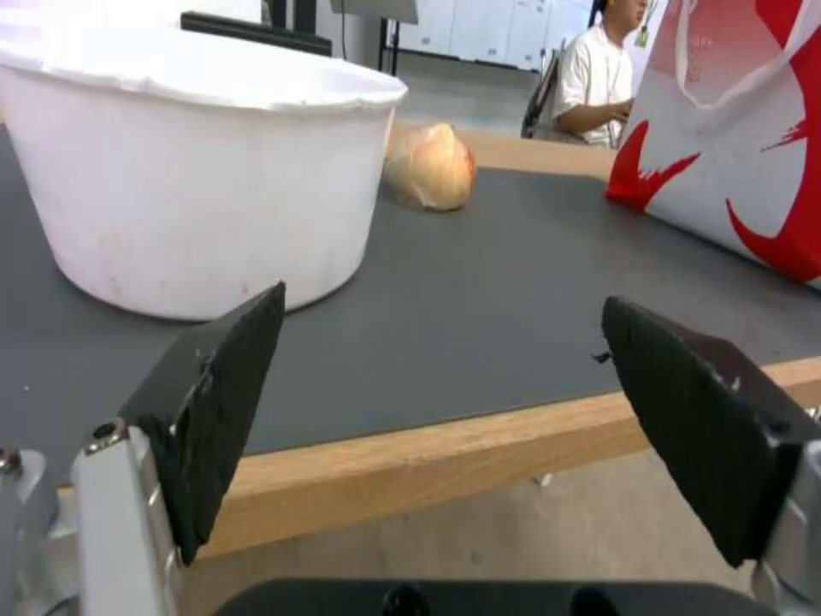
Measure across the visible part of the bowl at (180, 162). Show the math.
Real size ≈ 20.7 cm
Edge pixels: (151, 315), (206, 34)
Size in the image = √((206 − 151)² + (315 − 34)²) = 286 px
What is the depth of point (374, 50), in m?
2.645
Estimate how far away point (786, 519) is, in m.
0.073
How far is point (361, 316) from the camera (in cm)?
26.7
